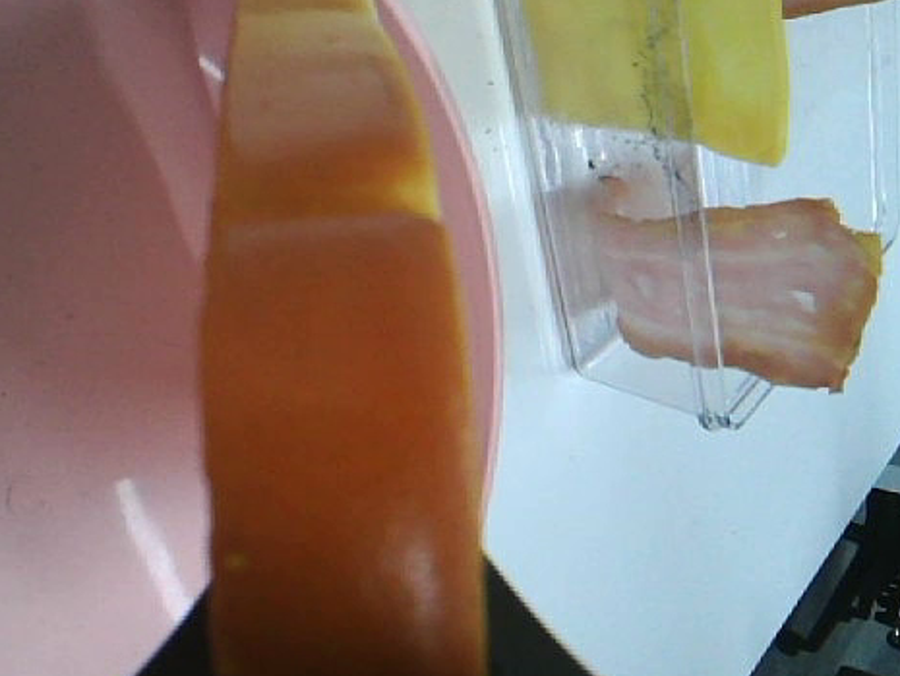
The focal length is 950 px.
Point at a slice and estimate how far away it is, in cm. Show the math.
Position in the image: (337, 413)
Opposite edges: (203, 407), (468, 398)
Size in the image = √((468 - 203)² + (407 - 398)²) = 265 px
True size ≈ 1.8 cm
Distance = focal length · true size / size in the image = 950 · 1.8 / 265 = 6.5 cm
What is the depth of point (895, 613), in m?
2.17
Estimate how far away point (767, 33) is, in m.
0.20
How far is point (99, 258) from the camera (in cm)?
17.4
